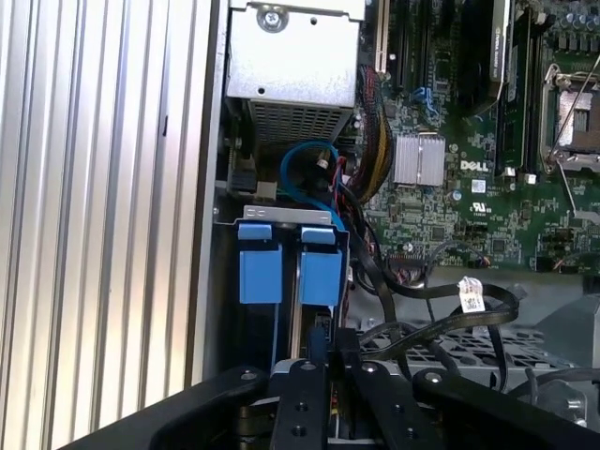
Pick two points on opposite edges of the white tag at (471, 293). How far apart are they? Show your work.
Physical size ≈ 1.2 cm
Opposite edges: (460, 295), (482, 293)
Size in pixels = √((482 − 460)² + (295 − 293)²) = 22 px
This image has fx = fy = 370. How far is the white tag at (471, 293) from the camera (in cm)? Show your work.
Depth = focal length × physical size / size in pixels = 370 × 1.2 / 22 = 20.2 cm
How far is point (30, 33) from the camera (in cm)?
32.8
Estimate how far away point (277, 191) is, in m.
0.244
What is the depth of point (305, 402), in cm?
9.2
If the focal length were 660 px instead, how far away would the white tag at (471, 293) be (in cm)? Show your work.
Depth = focal length × physical size / size in pixels = 660 × 1.2 / 22 = 36.0 cm
